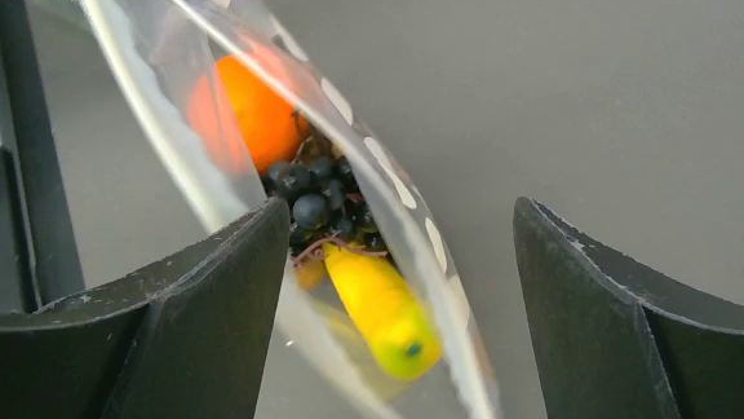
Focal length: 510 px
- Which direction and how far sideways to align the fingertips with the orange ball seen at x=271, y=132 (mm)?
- left: 78 mm
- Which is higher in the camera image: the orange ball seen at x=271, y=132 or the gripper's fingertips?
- the orange ball seen at x=271, y=132
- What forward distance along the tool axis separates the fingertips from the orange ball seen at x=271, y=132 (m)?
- 0.113 m
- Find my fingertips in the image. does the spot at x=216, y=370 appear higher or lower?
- lower
